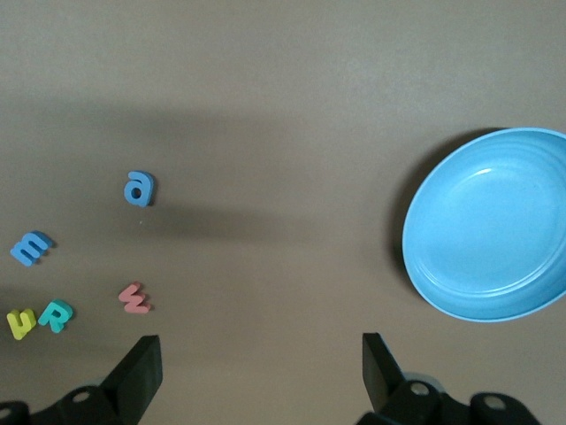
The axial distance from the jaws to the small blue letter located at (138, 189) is 18.1cm.
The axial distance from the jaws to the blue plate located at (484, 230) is 18.5cm.
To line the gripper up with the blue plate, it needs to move 21.6cm right.
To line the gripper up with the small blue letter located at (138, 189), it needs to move 13.1cm left.
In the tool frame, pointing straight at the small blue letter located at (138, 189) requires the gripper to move up.
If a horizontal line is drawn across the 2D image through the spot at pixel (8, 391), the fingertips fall above it.
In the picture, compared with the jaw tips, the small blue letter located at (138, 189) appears higher.
